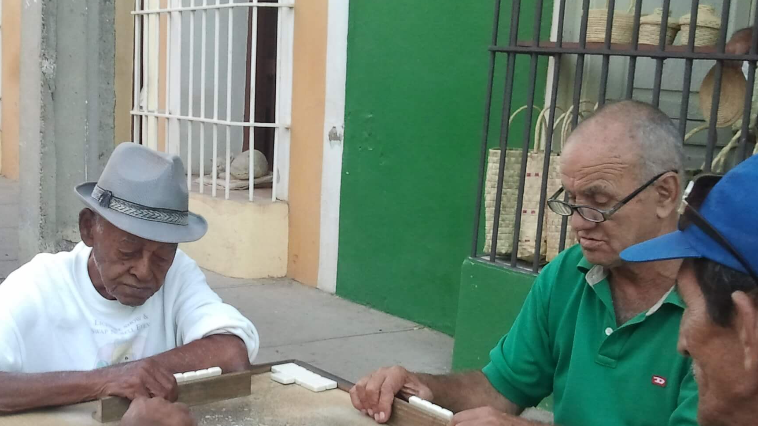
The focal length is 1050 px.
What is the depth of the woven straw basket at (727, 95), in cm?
411.7
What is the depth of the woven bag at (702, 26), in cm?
409.0
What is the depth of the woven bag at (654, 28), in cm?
423.8
